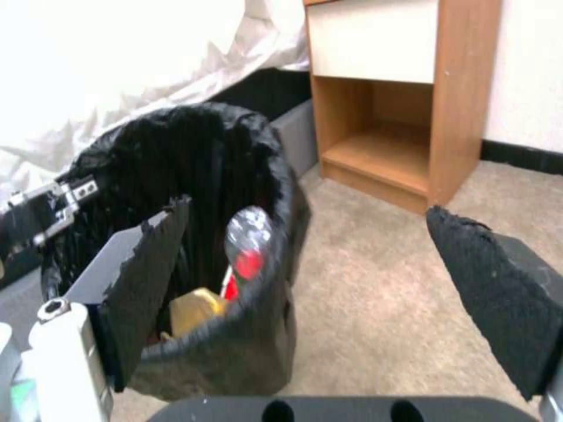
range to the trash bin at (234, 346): 24.7 centimeters.
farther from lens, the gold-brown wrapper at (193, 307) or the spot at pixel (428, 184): The spot at pixel (428, 184).
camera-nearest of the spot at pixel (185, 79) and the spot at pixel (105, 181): The spot at pixel (105, 181).
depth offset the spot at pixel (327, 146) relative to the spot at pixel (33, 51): 47.9 centimeters.
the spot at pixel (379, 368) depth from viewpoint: 51.4 centimeters.
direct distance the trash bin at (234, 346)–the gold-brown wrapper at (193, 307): 17.5 centimeters.
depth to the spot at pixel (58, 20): 53.7 centimeters.
